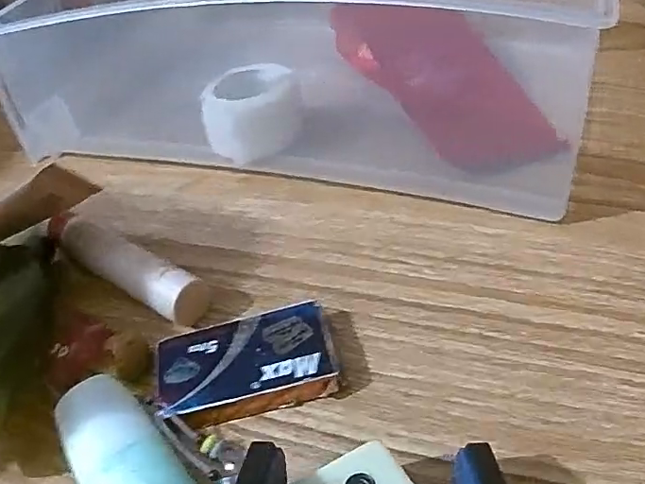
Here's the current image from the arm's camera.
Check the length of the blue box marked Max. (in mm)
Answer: 49 mm
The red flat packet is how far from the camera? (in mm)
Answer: 161 mm
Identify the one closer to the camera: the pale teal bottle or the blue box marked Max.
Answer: the pale teal bottle
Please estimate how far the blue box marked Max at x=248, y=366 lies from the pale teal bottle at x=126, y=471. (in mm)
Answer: 43 mm
